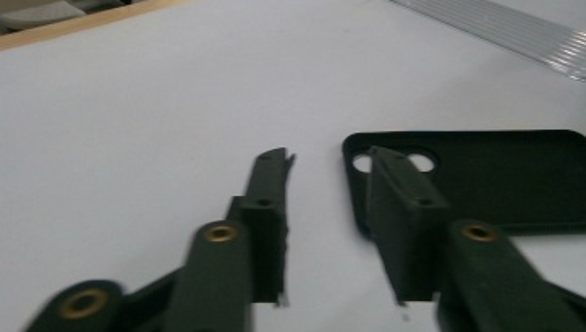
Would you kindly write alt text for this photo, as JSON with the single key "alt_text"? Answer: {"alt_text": "Two dark gripper fingers above a white surface, with a flat item and a clear ridged object to the right"}
From this vantage point, how far off is pixel (332, 280)? Tell me briefly. Answer: About 174 millimeters from the camera.
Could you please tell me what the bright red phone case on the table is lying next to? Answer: The case is black, not red; it's beside the gripper.
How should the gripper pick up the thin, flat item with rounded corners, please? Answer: Grip it gently by its raised edge.
